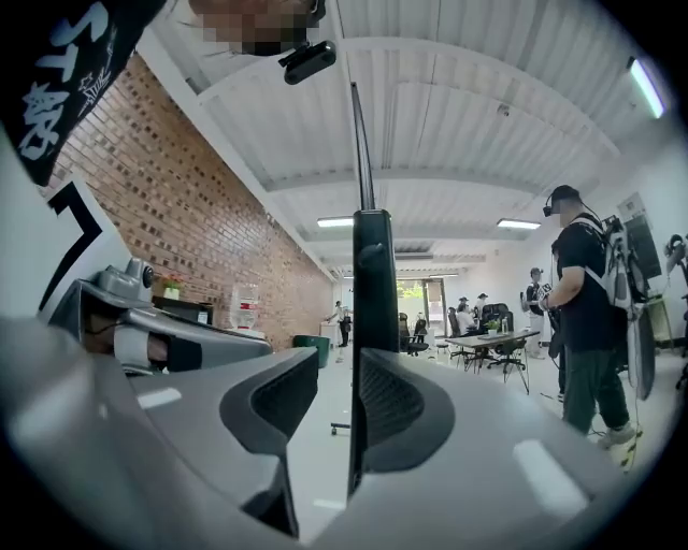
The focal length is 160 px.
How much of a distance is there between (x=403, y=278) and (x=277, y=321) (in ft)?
10.585

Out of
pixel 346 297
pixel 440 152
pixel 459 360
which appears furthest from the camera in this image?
pixel 346 297

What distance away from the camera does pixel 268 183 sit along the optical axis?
1859 mm

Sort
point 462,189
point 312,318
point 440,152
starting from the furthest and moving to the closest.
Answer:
point 312,318 → point 462,189 → point 440,152

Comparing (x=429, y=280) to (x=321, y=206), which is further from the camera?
(x=429, y=280)

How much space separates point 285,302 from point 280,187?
1.585m

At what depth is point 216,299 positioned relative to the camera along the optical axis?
43.77 inches

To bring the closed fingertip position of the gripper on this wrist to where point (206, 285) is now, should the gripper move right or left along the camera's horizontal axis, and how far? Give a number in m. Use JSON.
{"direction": "left", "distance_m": 1.046}

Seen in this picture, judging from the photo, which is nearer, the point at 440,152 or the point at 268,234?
the point at 440,152

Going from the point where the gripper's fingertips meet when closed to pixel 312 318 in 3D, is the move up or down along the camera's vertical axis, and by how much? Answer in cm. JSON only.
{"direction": "down", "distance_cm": 99.9}

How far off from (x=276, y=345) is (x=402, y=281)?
3288 millimetres

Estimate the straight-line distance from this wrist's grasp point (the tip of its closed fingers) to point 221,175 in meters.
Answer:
1.688

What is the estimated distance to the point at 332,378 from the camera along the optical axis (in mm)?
2066

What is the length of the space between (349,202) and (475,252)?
384.9 cm

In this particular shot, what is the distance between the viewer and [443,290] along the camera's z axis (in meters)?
3.950

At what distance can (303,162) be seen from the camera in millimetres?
1618

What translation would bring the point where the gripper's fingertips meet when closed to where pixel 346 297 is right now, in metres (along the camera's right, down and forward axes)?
(0.060, 0.609, 3.890)

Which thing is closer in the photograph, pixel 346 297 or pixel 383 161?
pixel 383 161

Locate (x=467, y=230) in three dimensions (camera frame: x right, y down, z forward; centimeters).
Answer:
(250.1, -81.9, 280.9)

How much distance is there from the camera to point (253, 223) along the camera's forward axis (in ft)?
5.220

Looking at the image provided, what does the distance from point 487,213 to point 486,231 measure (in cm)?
68.6

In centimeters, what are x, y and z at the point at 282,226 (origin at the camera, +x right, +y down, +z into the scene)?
(-90.6, -64.6, 223.2)

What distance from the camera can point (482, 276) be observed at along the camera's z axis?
3.661 meters

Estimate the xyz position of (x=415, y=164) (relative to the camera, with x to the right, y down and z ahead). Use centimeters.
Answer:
(81.6, -121.8, 159.1)

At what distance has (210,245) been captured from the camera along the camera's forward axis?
41.52 inches

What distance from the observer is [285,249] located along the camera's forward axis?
2.354 m

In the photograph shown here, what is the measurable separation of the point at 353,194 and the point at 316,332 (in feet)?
10.023
